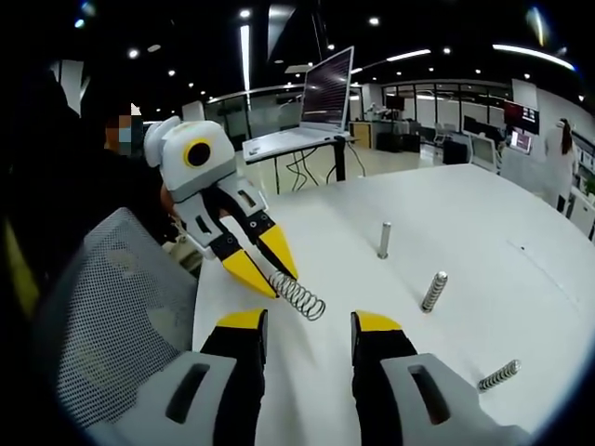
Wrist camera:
straight-line distance the surface at column 405, row 79 to the surface at column 375, row 164 (centimeters): 402.6
viewer distance to the surface at column 324, row 212 (centimeters): 42.1
the surface at column 324, row 77 camera range (centimeters): 46.1
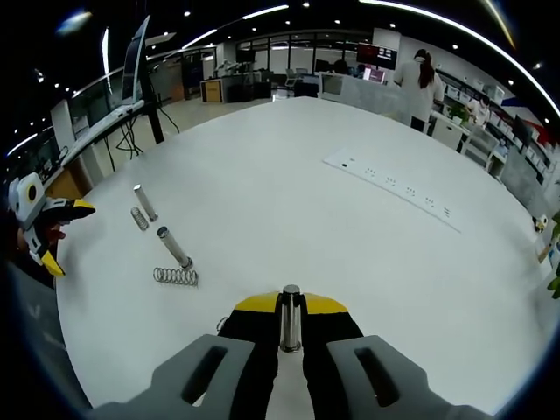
straight-line distance the surface at column 406, row 326 to the surface at column 327, row 248 (centimeters): 12.5
viewer distance to the surface at column 369, row 237 (centimeters): 21.0
the surface at column 210, row 189 camera range (centimeters): 26.9
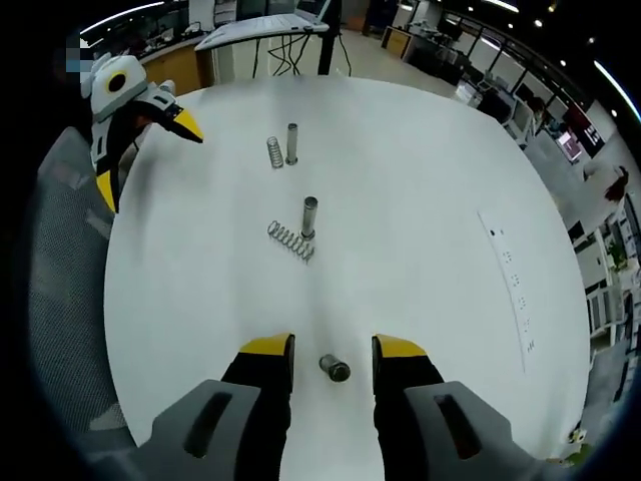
straight-line distance the surface at column 281, row 299 to the surface at column 367, row 69 (centimeters): 359.0
viewer distance to the surface at column 420, row 88 (centimeters): 245.0
the surface at column 282, row 223 camera range (centimeters): 22.4
